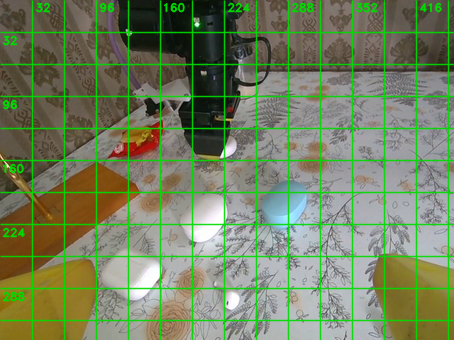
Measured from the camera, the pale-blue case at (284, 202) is 29.5 cm away.
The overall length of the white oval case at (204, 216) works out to 5.8 cm.
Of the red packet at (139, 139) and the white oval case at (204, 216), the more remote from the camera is the red packet.
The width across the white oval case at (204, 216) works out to 4.1 cm.
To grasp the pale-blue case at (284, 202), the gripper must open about 5.9 cm.
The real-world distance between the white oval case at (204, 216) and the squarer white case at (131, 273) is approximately 9.1 cm.
